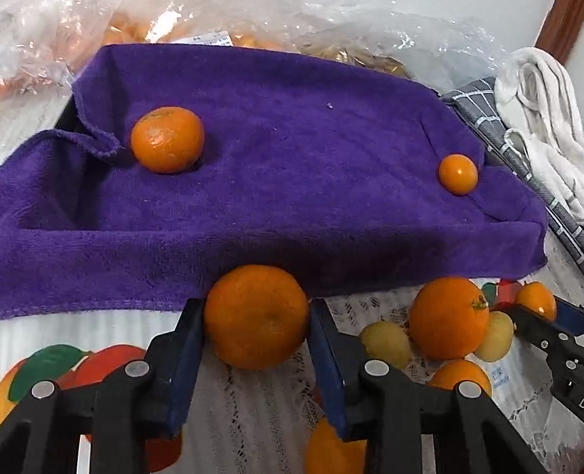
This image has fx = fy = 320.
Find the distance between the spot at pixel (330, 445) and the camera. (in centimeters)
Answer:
It's 9.1 cm away.
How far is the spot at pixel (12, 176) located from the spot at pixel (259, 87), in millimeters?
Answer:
Approximately 213 mm.
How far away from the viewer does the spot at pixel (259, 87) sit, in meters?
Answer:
It's about 0.258 m away.
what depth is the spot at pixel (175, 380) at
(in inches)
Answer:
About 2.8 in.
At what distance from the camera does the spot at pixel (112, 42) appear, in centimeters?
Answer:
About 21.2 cm.
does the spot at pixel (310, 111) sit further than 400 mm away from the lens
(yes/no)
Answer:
no
